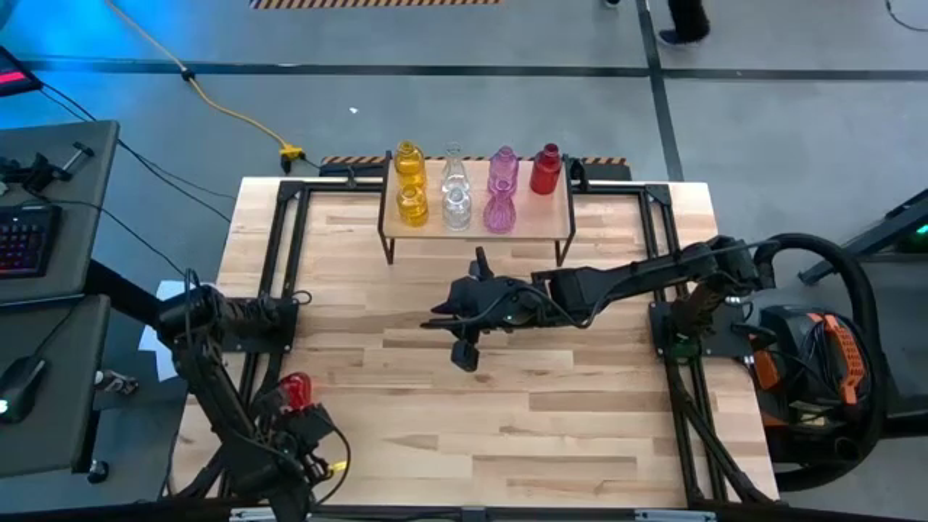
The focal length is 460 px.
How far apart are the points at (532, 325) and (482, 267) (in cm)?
14.0
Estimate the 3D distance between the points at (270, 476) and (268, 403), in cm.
19.5
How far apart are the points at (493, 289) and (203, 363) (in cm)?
39.8
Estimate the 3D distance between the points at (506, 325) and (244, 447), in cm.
40.6
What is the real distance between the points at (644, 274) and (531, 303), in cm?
16.5
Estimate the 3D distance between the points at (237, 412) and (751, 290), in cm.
75.2
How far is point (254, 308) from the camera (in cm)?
89.2
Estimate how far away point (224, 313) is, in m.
0.677
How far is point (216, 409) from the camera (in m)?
0.624
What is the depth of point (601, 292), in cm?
64.9
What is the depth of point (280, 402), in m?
0.816
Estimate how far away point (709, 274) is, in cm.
62.5
